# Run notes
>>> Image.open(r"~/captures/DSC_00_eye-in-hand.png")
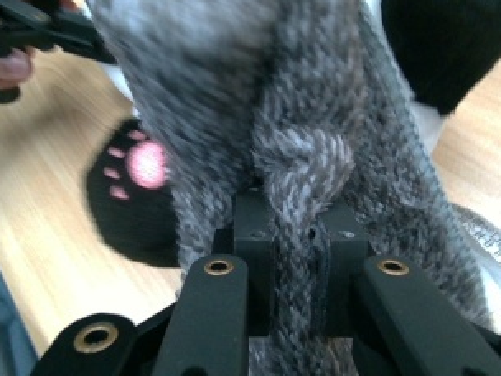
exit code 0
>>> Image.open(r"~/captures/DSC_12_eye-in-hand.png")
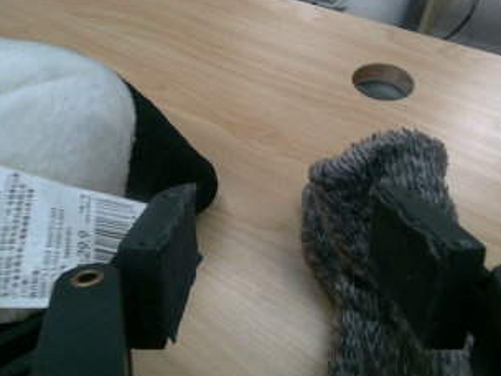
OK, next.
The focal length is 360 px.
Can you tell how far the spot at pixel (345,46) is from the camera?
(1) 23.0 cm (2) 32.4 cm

(2)

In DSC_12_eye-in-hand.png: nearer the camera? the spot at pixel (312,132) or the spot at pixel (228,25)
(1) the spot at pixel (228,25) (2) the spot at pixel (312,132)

(2)

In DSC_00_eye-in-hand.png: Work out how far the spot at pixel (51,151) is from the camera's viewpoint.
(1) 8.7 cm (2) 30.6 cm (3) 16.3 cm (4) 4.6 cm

(2)

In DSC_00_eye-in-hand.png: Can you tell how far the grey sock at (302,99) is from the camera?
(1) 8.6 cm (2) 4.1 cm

(1)

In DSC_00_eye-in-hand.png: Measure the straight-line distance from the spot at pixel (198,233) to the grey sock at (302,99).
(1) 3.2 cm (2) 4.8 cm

(2)

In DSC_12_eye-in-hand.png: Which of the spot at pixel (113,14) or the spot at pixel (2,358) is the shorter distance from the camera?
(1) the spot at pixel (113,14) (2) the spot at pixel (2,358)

(2)

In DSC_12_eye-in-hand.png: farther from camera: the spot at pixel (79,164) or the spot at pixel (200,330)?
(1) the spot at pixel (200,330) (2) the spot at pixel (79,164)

(1)

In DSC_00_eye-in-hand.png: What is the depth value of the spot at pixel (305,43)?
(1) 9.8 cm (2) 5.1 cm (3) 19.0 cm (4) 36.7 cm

(1)

